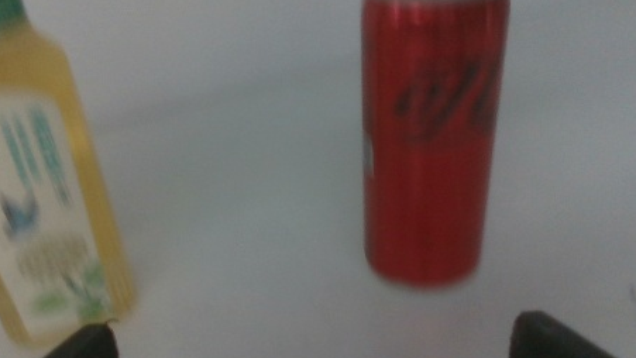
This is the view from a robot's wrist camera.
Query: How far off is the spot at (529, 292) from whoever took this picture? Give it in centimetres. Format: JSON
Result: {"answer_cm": 30.5}
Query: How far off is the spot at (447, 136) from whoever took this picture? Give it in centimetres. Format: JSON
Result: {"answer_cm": 26.1}
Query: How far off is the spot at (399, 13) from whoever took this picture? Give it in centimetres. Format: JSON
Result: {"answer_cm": 23.4}
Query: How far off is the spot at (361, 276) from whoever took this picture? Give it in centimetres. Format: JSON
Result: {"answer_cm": 32.3}
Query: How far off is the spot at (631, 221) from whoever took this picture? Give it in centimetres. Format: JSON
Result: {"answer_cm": 35.1}
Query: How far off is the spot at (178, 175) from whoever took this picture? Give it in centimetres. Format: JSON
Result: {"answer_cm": 43.0}
